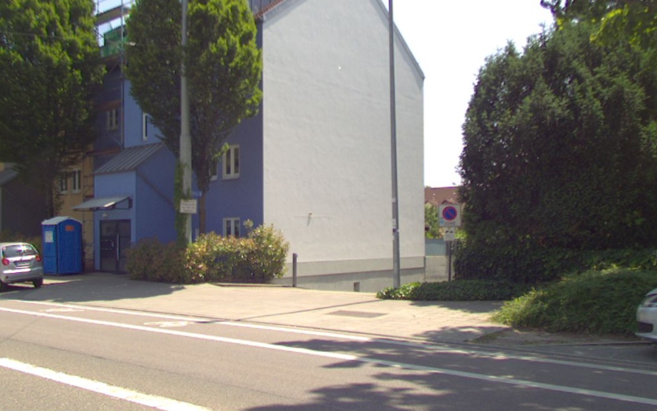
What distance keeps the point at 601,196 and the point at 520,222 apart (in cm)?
255

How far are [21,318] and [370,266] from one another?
59.8 ft

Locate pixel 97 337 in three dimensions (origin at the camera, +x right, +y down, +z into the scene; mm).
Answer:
(-3539, 1959, 9693)

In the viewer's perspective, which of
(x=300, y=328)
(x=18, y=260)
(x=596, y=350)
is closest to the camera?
(x=596, y=350)

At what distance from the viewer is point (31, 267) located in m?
20.5

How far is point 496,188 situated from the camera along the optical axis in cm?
1610

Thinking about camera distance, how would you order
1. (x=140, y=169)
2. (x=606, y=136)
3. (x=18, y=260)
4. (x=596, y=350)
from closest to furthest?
(x=596, y=350) → (x=606, y=136) → (x=18, y=260) → (x=140, y=169)

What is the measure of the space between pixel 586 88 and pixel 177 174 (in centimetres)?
1608

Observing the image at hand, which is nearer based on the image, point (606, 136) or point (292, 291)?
point (606, 136)

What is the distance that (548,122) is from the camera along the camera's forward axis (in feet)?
48.9

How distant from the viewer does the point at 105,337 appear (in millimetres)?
9787

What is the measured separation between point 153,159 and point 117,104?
4.53m

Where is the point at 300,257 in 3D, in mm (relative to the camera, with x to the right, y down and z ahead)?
(-1106, 1947, 25163)

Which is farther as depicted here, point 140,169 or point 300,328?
point 140,169

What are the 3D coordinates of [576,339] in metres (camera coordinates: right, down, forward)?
(3.76, 1.99, 10.21)

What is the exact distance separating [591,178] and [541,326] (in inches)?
194

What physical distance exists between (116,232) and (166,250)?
188 inches

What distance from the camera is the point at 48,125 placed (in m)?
25.9

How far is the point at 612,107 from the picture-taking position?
605 inches

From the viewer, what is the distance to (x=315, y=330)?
11.6m

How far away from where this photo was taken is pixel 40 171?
2782cm

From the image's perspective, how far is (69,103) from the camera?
26345mm

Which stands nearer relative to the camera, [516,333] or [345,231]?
[516,333]
